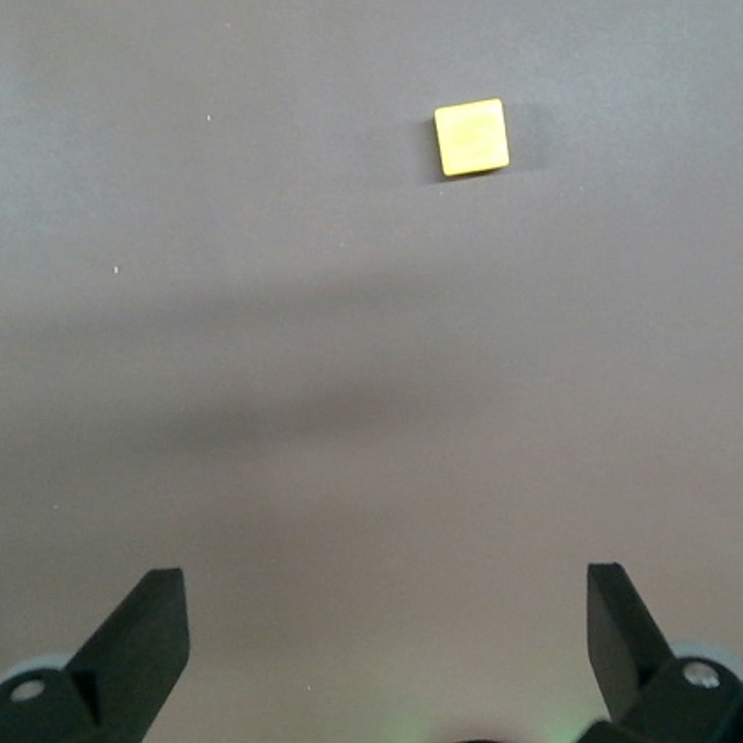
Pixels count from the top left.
Q: Does the end effector have to travel left to line up with the block @ [469, 136]?
A: no
Q: How far must the end effector move forward until its tips are level with the block @ [469, 136]? A rough figure will do.
A: 37 centimetres
Q: From the end effector's own viewpoint, up or down to point at the block @ [469, 136]?
A: up
